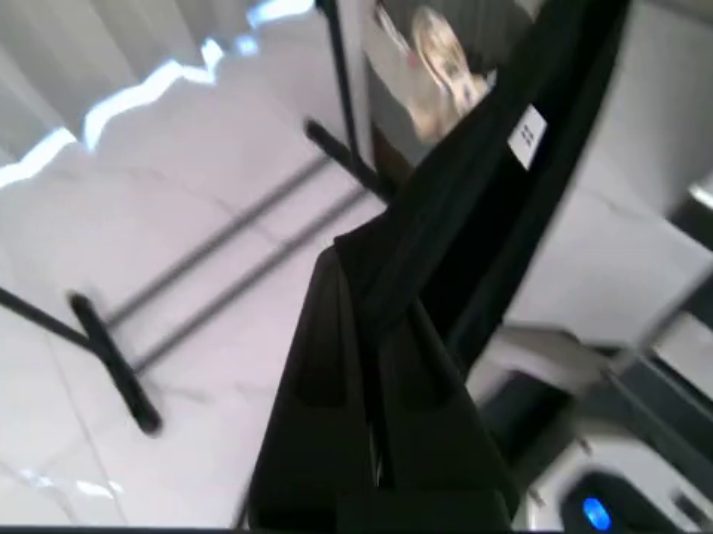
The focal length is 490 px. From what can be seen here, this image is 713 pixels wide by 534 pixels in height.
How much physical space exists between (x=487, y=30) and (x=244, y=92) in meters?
0.68

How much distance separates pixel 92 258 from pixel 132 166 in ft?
0.95

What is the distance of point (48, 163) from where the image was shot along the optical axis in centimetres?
130.4

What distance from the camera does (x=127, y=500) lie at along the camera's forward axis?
87.8 cm

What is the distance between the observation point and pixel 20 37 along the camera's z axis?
3.499 feet

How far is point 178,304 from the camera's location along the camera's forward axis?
1.06 m

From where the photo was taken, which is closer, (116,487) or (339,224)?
(116,487)

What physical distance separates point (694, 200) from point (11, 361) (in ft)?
4.83

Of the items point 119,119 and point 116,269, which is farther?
point 119,119

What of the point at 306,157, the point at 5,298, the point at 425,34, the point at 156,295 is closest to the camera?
the point at 425,34

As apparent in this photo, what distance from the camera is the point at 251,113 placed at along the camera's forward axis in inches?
52.39

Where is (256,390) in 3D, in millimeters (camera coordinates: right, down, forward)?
(-202, 250, 958)

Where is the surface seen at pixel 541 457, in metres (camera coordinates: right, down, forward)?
(0.157, 0.164, 0.427)

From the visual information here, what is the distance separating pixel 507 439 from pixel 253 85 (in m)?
1.16

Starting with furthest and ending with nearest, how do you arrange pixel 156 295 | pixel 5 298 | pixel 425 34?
1. pixel 156 295
2. pixel 5 298
3. pixel 425 34

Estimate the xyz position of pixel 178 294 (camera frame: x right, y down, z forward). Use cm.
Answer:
(-40.7, 6.3, 107.7)

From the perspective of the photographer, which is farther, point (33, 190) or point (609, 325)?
point (33, 190)

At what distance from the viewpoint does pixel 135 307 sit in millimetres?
1069

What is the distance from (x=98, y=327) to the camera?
103.8 centimetres

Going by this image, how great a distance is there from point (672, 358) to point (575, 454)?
0.12m

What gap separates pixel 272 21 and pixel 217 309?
981mm

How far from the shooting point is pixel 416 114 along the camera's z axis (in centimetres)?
74.2

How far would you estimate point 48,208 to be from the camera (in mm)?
1232
